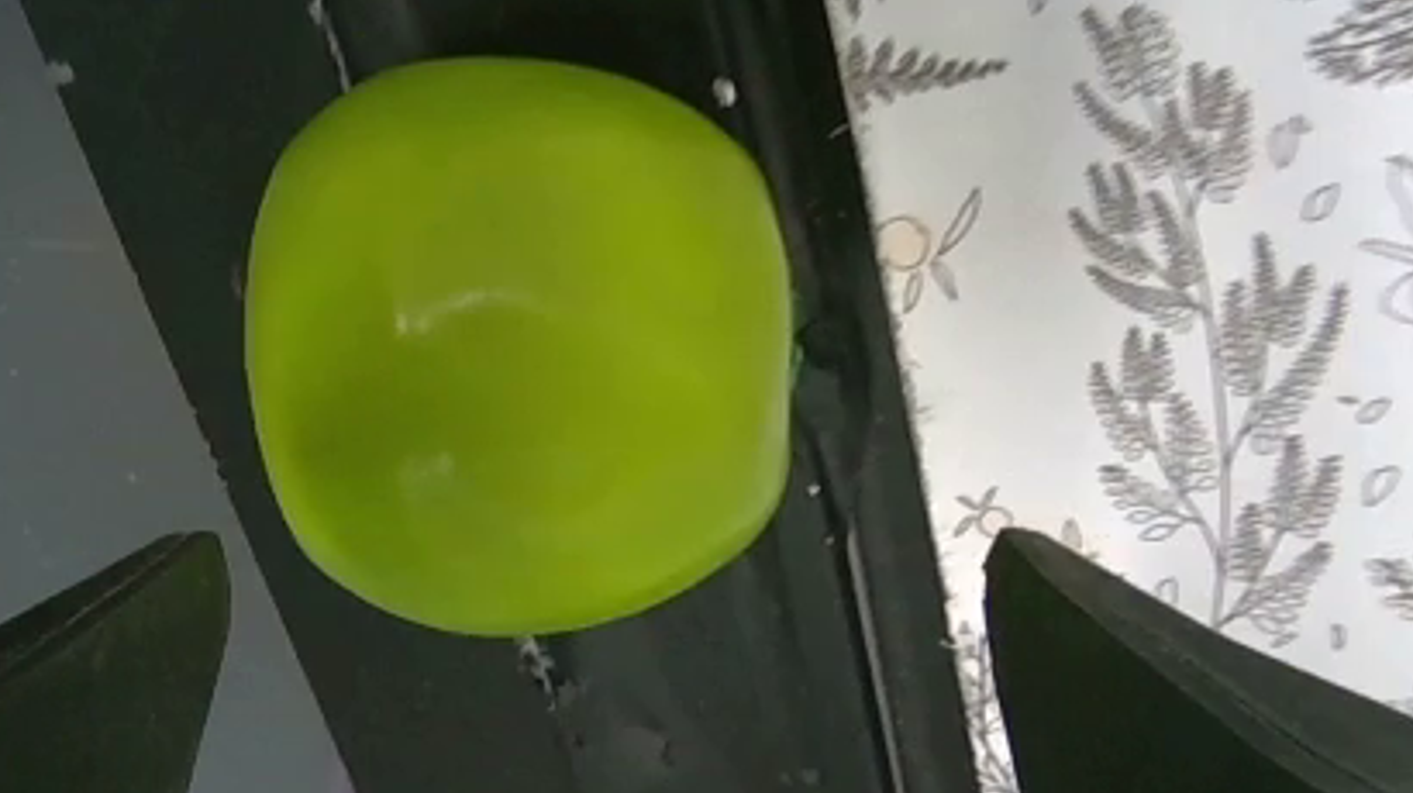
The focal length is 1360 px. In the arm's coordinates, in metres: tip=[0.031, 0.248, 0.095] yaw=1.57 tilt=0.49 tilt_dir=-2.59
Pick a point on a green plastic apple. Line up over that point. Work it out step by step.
Green plastic apple: at (518, 267)
Where the gripper would land: (646, 473)
Offset right in the image: about -0.016 m
Offset up in the image: about 0.025 m
Image right, in the arm's axes = (cos(yaw), sin(yaw)) = (cos(1.57), sin(1.57)) = (0.001, 1.000)
Image up, in the arm's axes = (-sin(yaw), cos(yaw)) = (-1.000, 0.001)
Move = offset right * image right + offset up * image up = -0.016 * (0.001, 1.000) + 0.025 * (-1.000, 0.001) = (-0.025, -0.016) m
Goal = tip + move = (0.031, 0.248) + (-0.025, -0.016) = (0.006, 0.232) m
Distance to move = sqrt((-0.025)^2 + (-0.016)^2) = 0.030 m
Already lined up (within 0.02 m)? 0.030 >= 0.02, so no
